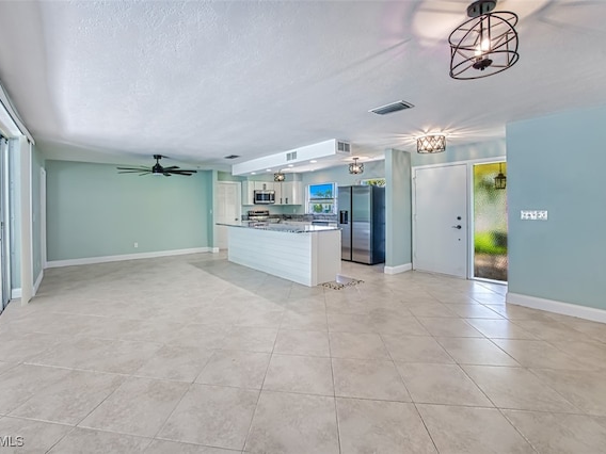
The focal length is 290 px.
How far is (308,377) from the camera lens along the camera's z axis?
2.21 meters

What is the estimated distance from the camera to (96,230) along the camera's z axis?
268 inches

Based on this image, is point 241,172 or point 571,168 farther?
point 241,172

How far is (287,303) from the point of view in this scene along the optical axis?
395cm

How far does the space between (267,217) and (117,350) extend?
705cm

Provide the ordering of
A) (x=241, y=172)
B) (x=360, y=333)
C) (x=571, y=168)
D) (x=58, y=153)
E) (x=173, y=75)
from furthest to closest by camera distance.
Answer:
1. (x=241, y=172)
2. (x=58, y=153)
3. (x=571, y=168)
4. (x=360, y=333)
5. (x=173, y=75)

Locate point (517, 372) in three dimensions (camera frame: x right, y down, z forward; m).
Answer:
(1.65, 1.12, 2.34)

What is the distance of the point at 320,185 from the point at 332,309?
221 inches

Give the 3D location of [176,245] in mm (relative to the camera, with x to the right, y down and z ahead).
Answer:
(-3544, 521, 8103)

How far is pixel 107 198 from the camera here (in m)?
6.94

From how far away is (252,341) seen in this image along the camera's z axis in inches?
111

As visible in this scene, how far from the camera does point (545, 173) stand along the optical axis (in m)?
3.81

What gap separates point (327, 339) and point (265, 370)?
77 centimetres

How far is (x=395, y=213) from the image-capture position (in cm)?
582

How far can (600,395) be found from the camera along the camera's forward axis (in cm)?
206

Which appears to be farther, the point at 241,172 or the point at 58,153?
the point at 241,172

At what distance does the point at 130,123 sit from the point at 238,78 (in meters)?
2.08

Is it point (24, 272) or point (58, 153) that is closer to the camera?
point (24, 272)

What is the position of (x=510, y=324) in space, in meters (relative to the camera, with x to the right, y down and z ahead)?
(2.28, 1.07, 3.34)

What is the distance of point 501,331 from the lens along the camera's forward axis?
3.13 meters

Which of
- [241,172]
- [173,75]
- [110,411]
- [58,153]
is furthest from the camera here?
[241,172]

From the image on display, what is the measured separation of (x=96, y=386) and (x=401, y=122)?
418 centimetres

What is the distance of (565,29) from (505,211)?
12.1 ft
